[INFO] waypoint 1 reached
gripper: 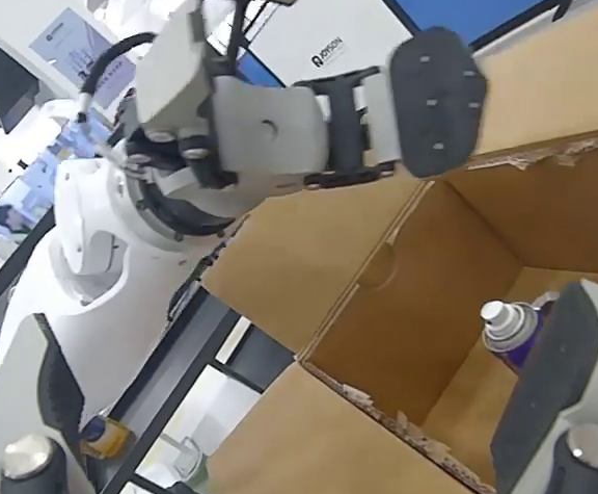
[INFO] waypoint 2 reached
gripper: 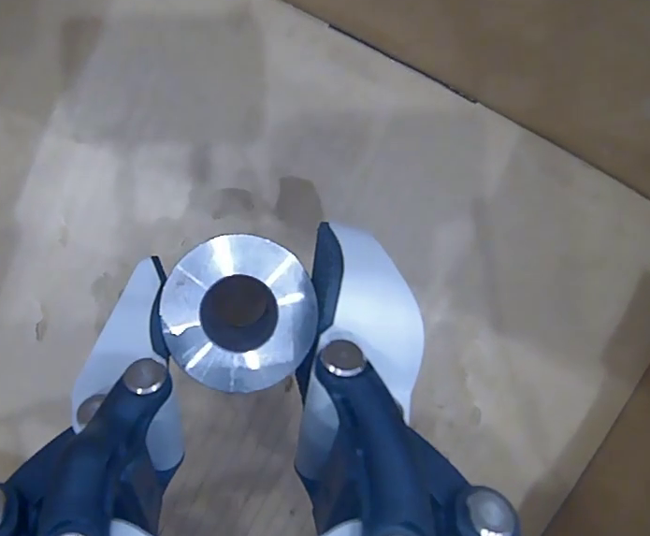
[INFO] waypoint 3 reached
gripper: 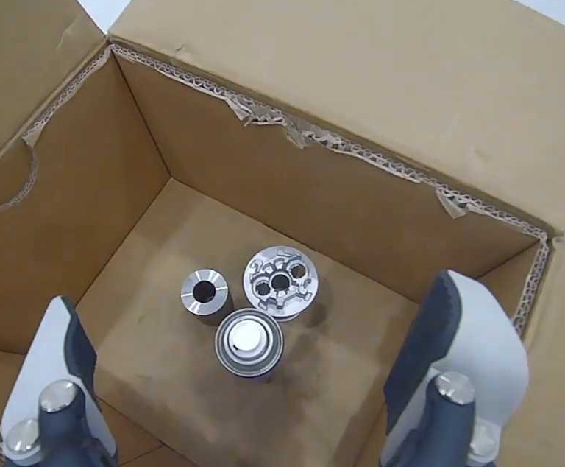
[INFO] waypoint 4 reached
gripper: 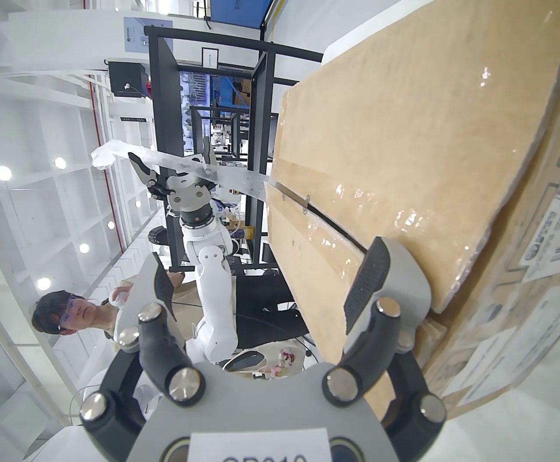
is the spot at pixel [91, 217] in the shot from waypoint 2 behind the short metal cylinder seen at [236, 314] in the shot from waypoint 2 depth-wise Yes
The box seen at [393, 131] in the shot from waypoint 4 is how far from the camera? Looks like 9.8 centimeters.
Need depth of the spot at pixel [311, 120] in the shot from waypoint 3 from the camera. Around 21.5 centimeters.
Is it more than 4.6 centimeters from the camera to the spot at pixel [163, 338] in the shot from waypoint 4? Yes
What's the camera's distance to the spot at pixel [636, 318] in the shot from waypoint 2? Looks like 19.6 centimeters.
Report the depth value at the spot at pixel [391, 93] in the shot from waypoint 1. 22.2 centimeters.
